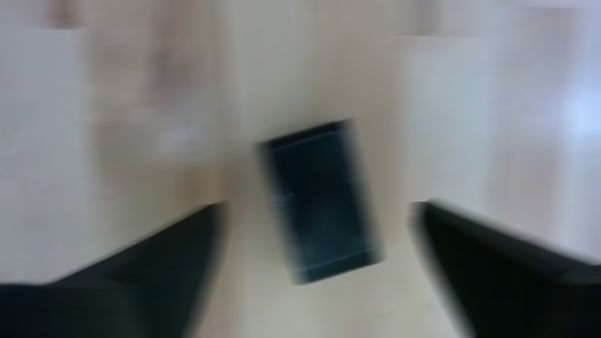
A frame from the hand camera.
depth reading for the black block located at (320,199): 0.120 metres.
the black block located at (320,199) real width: 0.033 metres.
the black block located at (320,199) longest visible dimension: 0.060 metres.
